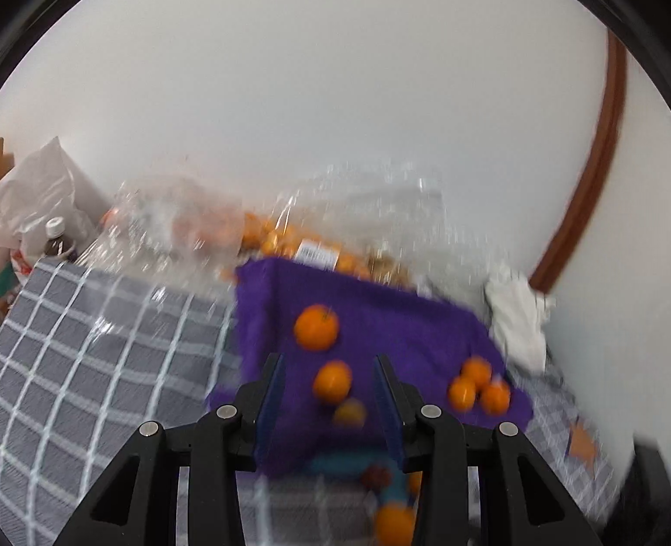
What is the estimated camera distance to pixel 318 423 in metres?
0.159

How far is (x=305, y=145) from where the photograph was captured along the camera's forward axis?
1.284 feet

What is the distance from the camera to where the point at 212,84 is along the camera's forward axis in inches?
12.16

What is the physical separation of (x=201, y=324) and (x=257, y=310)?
5.8cm

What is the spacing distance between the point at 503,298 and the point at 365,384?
1.187ft

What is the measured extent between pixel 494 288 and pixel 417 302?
25.5 cm

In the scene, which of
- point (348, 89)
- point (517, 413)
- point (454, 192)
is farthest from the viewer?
point (454, 192)

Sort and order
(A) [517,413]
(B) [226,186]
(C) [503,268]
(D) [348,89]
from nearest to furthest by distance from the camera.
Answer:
1. (A) [517,413]
2. (D) [348,89]
3. (B) [226,186]
4. (C) [503,268]

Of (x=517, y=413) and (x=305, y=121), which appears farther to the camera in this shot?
(x=305, y=121)

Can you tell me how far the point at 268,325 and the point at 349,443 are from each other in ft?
0.395

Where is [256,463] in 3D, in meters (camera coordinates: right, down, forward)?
(-0.022, 0.053, 0.060)

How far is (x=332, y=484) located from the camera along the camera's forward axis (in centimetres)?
15.2

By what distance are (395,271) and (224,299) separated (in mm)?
258

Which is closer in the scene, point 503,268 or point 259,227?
point 259,227

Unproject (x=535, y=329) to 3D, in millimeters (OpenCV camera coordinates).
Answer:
(351, 90, 364)

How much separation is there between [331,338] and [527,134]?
587 millimetres

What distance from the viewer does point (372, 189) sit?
16.48 inches

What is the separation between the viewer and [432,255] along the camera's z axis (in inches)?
17.87

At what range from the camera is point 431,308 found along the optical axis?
14.74 inches

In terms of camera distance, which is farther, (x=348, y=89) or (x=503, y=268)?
(x=503, y=268)

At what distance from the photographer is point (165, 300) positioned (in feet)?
0.742

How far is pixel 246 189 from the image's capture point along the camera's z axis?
1.336 feet

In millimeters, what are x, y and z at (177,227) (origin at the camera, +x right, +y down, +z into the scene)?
(-176, -53, 260)
